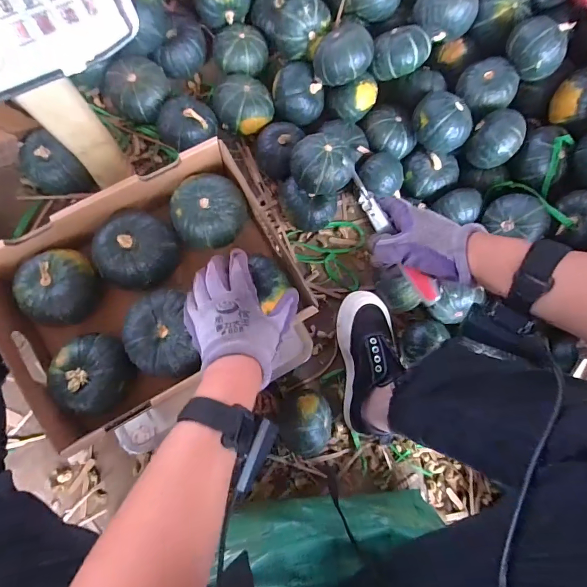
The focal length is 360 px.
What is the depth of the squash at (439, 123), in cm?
59.3
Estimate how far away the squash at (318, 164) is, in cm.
55.3
